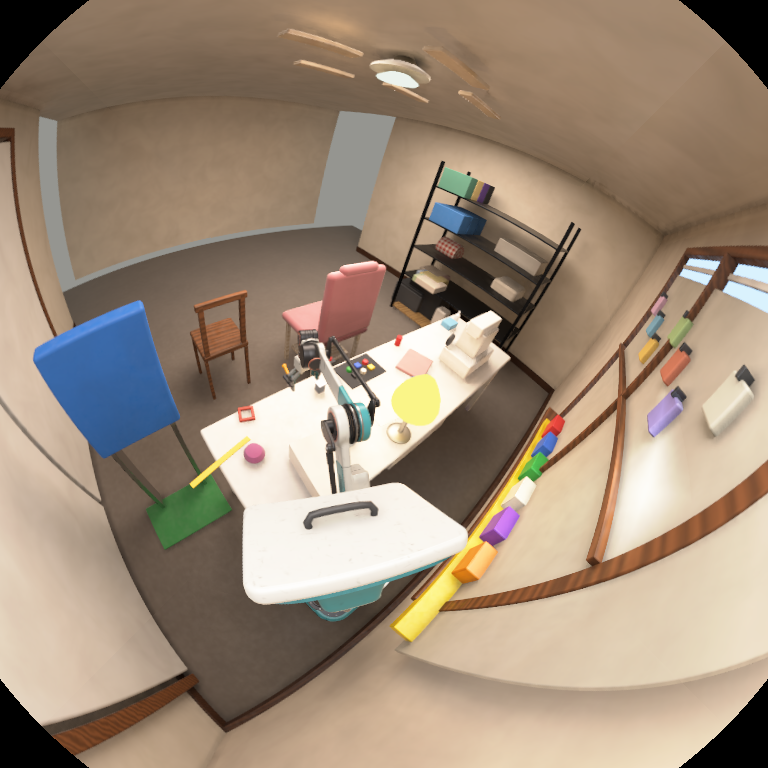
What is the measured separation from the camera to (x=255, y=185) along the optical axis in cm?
422.3

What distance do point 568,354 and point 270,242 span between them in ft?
17.093

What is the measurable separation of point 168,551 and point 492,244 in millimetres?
4372

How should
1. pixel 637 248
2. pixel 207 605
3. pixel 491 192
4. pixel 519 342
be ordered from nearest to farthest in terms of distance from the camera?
1. pixel 207 605
2. pixel 637 248
3. pixel 491 192
4. pixel 519 342

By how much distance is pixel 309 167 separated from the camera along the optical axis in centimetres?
468.9

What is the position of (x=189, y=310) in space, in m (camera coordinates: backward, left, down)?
(-2.900, 2.342, -0.885)

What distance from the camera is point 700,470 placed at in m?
0.262

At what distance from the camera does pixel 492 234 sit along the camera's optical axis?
341.5 cm

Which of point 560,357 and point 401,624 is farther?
point 560,357

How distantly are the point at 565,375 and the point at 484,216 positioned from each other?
244.3 centimetres

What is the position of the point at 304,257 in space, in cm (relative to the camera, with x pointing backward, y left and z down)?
(-448.8, 134.1, -213.4)

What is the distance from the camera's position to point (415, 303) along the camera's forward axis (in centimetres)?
392.2

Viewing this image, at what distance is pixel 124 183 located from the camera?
2.400 m

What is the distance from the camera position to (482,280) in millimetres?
3202

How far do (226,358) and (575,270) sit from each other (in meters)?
4.079

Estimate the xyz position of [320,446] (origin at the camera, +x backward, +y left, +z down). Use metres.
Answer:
(-1.259, 0.283, 0.278)

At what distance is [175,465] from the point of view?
175.4 centimetres

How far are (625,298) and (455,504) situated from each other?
3.055 meters

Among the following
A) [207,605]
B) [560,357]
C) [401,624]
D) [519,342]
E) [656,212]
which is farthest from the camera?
[519,342]

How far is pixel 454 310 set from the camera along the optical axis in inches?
170.15

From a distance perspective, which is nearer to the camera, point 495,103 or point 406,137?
point 495,103

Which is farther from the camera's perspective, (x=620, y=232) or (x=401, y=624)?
(x=620, y=232)

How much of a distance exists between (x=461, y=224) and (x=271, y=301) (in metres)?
2.463
